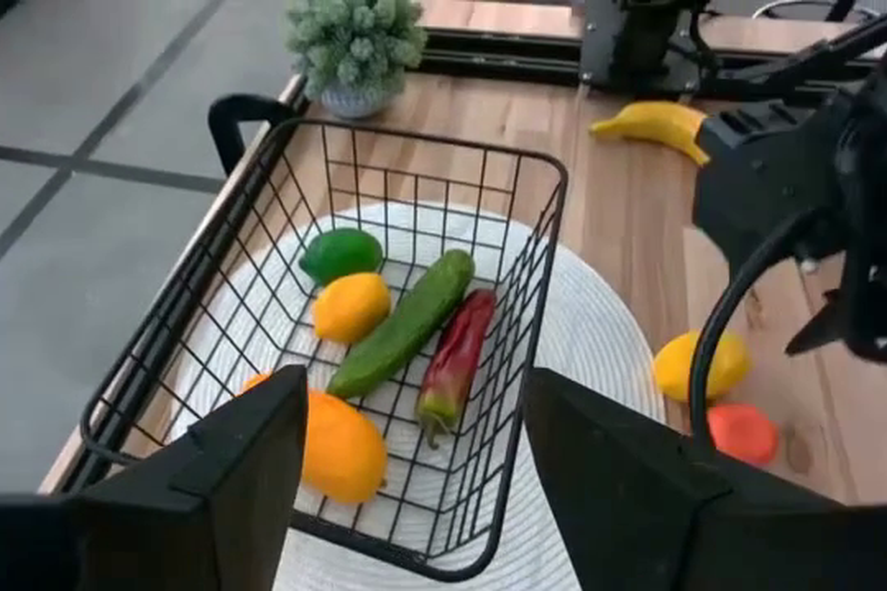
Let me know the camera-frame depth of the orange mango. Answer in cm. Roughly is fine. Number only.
34

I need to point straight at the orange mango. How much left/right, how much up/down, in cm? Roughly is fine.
left by 4, down by 15

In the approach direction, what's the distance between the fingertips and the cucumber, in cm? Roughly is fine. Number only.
28

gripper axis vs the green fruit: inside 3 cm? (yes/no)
No

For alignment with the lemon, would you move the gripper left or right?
left

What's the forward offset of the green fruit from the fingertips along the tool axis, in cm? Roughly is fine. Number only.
33

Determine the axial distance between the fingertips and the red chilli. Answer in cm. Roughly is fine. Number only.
25

